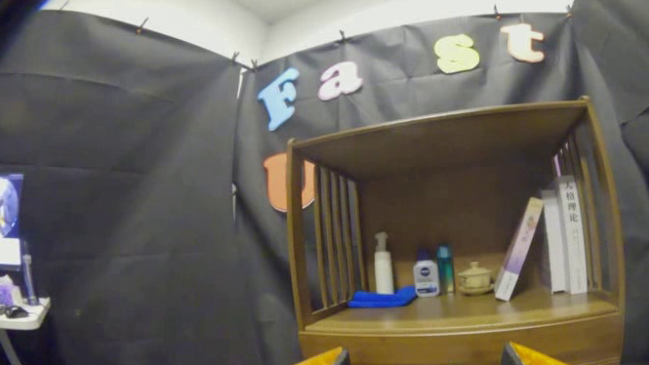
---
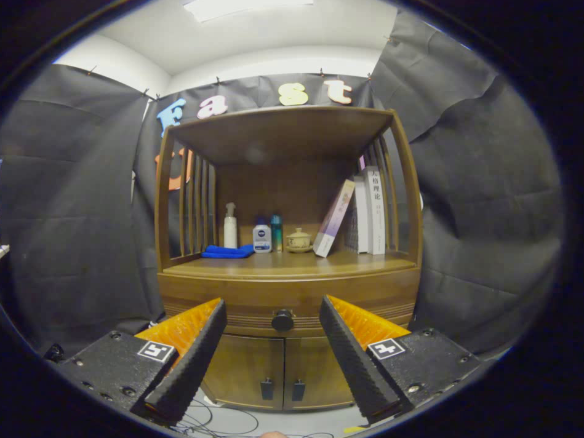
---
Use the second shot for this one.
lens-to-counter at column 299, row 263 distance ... 45 cm
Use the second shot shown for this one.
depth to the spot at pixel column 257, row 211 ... 70 cm
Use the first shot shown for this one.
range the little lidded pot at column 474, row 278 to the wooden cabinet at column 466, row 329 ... 27 cm
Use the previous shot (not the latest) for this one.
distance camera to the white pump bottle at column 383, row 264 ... 76 cm
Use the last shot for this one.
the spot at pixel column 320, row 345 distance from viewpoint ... 31 cm
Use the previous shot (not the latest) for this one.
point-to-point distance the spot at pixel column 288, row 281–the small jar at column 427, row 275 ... 70 cm
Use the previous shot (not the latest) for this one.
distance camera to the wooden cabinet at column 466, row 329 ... 38 cm
